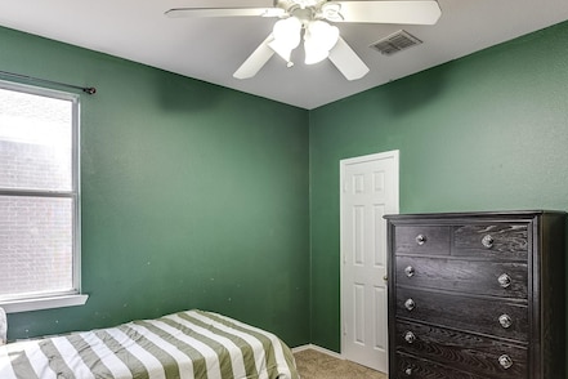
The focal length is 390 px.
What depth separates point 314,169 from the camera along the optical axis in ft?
14.0

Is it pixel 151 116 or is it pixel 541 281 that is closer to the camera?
pixel 541 281

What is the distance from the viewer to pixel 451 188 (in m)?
3.02

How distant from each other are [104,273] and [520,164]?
3.08m

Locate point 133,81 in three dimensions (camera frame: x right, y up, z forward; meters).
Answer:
(-1.17, 0.83, 3.22)

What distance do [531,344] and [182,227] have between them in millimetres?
2673

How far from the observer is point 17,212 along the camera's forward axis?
2737 millimetres

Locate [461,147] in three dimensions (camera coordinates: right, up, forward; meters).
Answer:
(1.38, 0.32, 2.98)

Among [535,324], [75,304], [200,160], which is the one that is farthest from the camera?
[200,160]

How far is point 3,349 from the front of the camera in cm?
219

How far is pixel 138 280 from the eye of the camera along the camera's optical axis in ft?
10.2

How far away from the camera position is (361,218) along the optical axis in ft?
12.2

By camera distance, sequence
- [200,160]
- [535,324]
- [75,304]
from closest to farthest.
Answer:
[535,324] → [75,304] → [200,160]

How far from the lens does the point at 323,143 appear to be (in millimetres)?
4191

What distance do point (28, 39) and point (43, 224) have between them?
4.09 feet

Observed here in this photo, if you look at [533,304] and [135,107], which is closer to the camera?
[533,304]

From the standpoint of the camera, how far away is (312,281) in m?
4.20

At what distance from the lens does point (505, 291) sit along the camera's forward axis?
2.18 m

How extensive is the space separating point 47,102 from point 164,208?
1088mm

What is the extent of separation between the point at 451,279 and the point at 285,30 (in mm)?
1788

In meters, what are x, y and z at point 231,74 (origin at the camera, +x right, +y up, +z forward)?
(-0.44, 0.97, 3.44)

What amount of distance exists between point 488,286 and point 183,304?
2387 mm

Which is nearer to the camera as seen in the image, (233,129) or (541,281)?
(541,281)
